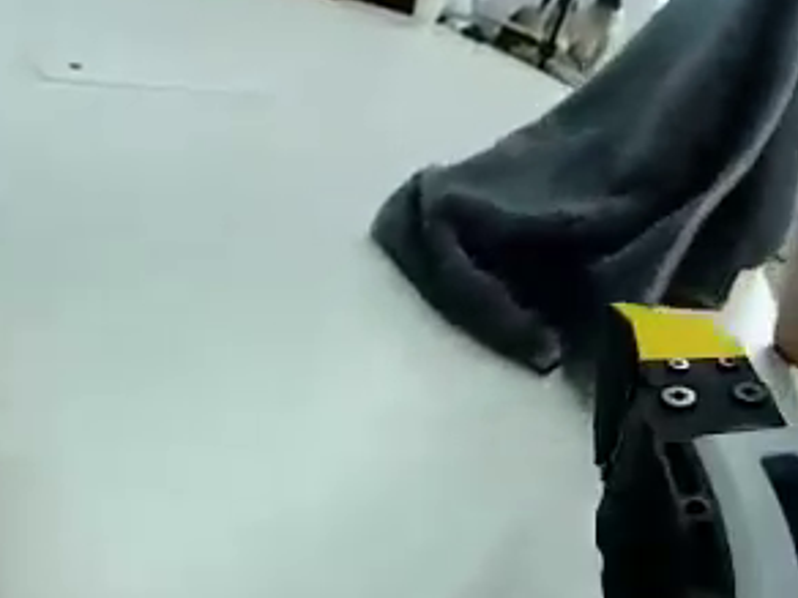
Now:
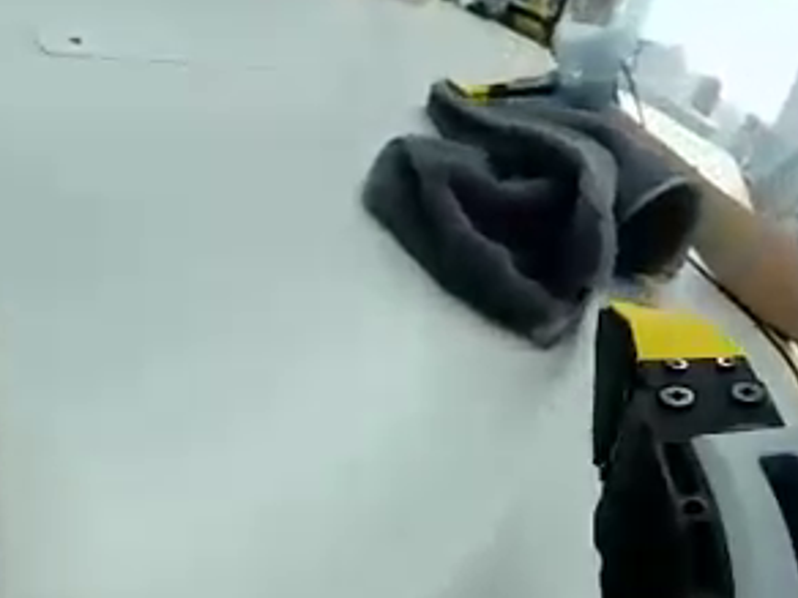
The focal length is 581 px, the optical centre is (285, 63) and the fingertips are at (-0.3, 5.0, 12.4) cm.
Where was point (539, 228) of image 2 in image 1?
[544, 258]
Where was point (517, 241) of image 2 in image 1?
[518, 272]
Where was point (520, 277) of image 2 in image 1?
[519, 308]
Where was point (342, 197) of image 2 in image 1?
[347, 230]
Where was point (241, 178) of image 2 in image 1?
[247, 210]
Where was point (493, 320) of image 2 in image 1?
[495, 352]
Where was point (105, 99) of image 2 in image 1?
[106, 126]
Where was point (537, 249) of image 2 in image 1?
[541, 279]
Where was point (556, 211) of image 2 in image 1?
[560, 241]
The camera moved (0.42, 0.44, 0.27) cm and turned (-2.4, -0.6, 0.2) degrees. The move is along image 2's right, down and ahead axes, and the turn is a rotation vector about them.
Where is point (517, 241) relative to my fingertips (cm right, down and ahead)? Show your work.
Match in image 1: (518, 272)
Lens distortion: too large to triangulate
Estimated depth: about 29.3 cm
Right of the camera: about 12.9 cm
Down from the camera: about 9.9 cm
Offset = (right, down, depth) - fingertips = (12.9, 9.9, 29.3) - (-0.3, 5.0, 12.4) = (13.2, 4.9, 16.9) cm
Between the fingers? no
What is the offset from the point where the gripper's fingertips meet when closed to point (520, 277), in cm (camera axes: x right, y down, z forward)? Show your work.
Match in image 1: (519, 308)
Lens distortion: too large to triangulate
Estimated depth: about 27.2 cm
Right of the camera: about 12.3 cm
Down from the camera: about 11.2 cm
Offset = (right, down, depth) - fingertips = (12.3, 11.2, 27.2) - (-0.3, 5.0, 12.4) = (12.6, 6.2, 14.8) cm
Between the fingers? no
